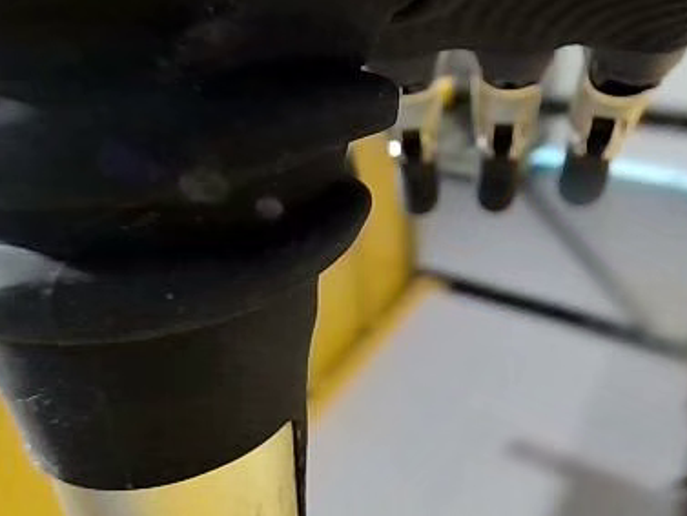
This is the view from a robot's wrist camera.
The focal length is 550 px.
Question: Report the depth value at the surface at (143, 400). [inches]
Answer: around 2.8 inches

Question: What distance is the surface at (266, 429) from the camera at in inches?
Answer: around 3.3 inches

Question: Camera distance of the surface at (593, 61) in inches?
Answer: around 4.4 inches

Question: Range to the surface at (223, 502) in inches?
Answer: around 3.3 inches

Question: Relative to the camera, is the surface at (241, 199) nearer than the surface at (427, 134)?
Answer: yes

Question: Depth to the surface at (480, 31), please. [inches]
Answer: around 3.5 inches

